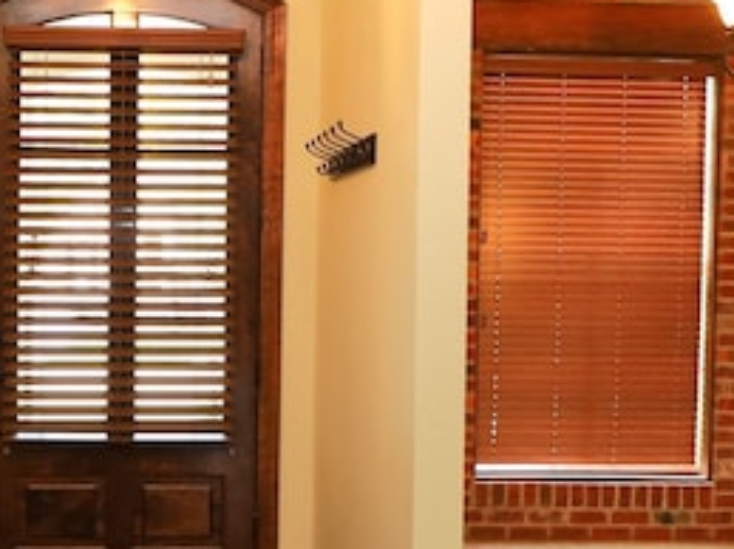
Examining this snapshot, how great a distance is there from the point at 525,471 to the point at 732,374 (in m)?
1.06

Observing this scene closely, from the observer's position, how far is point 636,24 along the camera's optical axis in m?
5.52

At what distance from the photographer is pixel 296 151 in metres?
4.53

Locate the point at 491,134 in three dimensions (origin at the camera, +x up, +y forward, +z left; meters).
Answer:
(0.64, 5.58, -0.57)

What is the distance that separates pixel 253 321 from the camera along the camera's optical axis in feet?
15.0

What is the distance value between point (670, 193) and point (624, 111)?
0.44 meters

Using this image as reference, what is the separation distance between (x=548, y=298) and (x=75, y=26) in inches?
96.8

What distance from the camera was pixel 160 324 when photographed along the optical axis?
4500 mm

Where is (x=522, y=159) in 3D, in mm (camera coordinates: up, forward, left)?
(529, 5608, -715)

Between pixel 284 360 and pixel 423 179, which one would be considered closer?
pixel 423 179

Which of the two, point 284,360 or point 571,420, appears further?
point 571,420

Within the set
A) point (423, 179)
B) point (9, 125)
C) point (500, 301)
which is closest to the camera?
point (423, 179)

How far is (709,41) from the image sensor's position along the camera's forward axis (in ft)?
18.2

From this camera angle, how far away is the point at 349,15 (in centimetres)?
390

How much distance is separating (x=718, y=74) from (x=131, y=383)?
3038mm

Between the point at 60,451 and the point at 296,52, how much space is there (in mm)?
1694

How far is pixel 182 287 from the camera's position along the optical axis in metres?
4.50

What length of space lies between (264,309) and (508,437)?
163 centimetres

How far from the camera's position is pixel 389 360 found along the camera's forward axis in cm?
321

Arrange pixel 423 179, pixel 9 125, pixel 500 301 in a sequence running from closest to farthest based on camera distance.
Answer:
pixel 423 179 < pixel 9 125 < pixel 500 301

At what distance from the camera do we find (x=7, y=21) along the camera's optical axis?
14.5 ft

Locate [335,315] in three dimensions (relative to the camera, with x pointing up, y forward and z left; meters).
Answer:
(-0.13, 4.13, 0.10)
